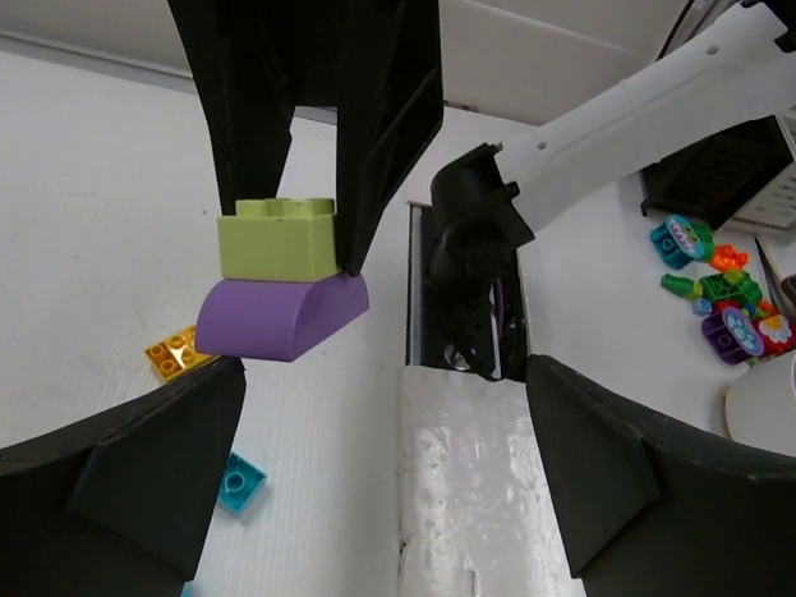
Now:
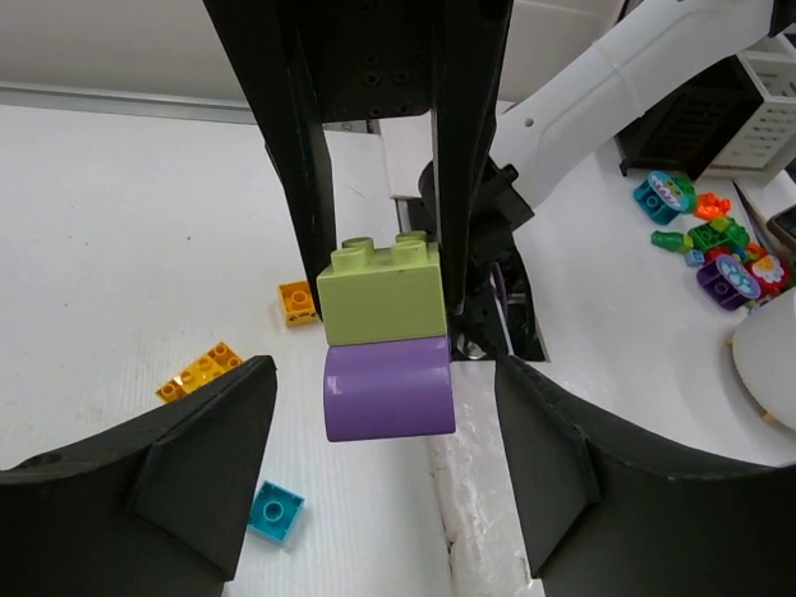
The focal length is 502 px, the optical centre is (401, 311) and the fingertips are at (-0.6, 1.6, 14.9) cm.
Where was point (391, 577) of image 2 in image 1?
[339, 566]
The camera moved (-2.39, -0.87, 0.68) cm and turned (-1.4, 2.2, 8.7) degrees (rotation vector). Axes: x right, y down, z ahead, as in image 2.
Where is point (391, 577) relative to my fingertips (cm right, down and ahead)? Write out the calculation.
Match in image 1: (339, 566)
Lens distortion: small
With the camera's turn undone = (339, 566) rotated by (1.4, -2.2, -8.7) degrees = (358, 560)
Disparity in x = 358 - 391 = -33 px
Pixels from centre = 358 - 401 = -43 px
Depth = (focal length * move right - pixels from centre * move ahead) / disparity = (502 * (-2.39) - (-43) * 0.68) / (-33) = (-1199.78 - (-29.24)) / (-33) = -1170.54 / (-33) = 35.5 cm
Right of the camera ~ -0.7 cm
Down from the camera ~ 19.0 cm
From the fingertips = (right, down, depth) - fingertips = (-0.7, 19.0, 35.5) - (-0.6, 1.6, 14.9) = (-0.1, 17.4, 20.6) cm
Would the fingertips close on that exact spot? no
